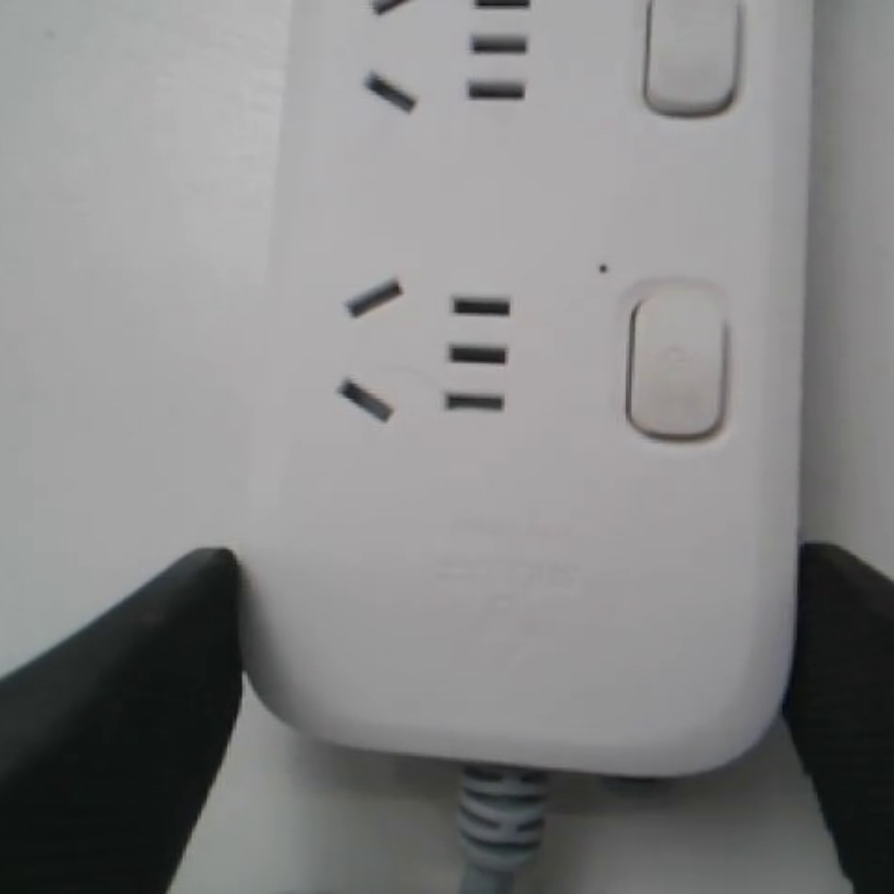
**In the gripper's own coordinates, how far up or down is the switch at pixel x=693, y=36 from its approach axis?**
Up: 0.075 m.

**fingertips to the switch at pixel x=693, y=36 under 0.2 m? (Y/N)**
Y.

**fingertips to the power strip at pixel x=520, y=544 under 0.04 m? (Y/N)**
Y.

